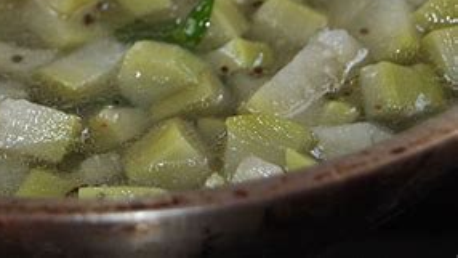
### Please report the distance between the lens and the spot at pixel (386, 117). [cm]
37.3 centimetres

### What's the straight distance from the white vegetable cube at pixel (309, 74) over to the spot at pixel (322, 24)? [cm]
2.1 centimetres

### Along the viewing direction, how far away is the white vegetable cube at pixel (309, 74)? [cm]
38.1 centimetres

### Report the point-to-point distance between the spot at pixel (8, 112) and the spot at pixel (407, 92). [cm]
8.2 centimetres

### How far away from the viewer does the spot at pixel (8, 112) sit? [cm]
37.1 centimetres

